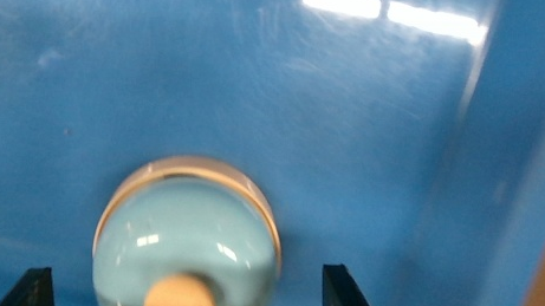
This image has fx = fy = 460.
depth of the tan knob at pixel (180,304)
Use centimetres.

12.4

